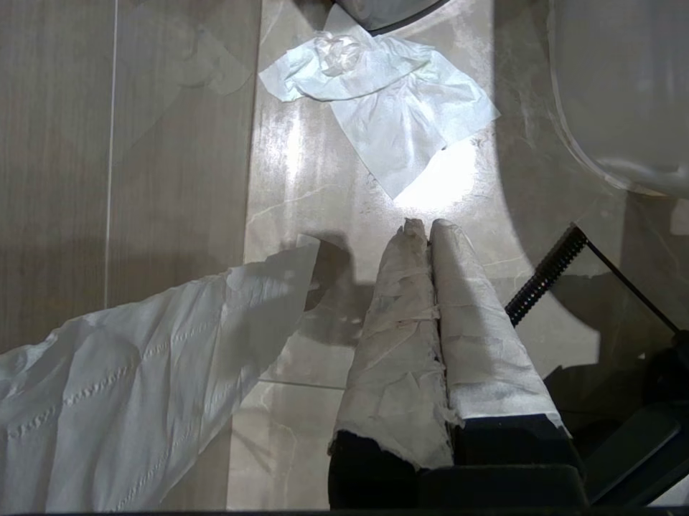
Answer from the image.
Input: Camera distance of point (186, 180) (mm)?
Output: Maybe 405 mm.
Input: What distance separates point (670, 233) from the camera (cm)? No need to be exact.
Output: Close to 53 cm.
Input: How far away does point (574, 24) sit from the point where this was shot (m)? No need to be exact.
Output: It's 0.46 m away.
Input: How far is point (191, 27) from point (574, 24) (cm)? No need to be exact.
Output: That's roughly 37 cm.
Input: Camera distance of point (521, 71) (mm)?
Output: 526 mm.
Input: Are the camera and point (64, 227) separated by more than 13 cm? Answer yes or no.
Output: Yes
